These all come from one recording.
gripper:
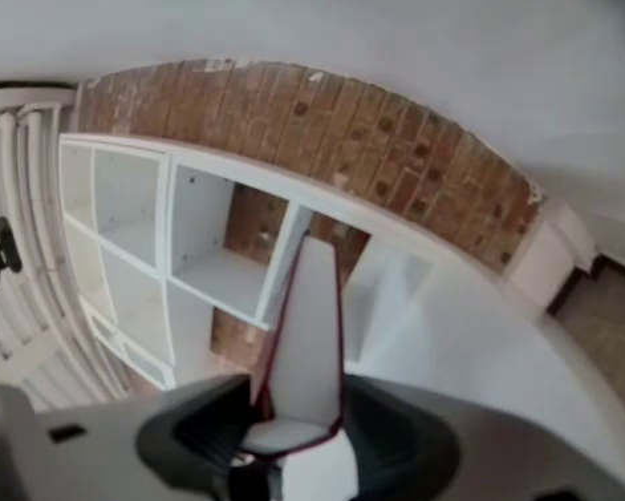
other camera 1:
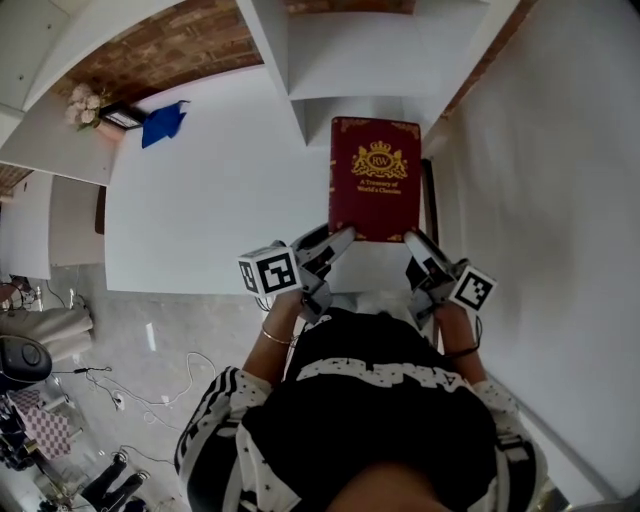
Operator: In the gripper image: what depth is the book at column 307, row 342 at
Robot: 99 mm.
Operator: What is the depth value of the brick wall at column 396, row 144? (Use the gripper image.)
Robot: 419 mm.
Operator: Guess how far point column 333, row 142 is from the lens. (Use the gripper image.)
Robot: 429 mm.
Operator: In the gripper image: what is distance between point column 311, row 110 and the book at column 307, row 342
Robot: 494 mm.
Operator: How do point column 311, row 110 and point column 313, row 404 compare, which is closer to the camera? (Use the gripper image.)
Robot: Point column 313, row 404.
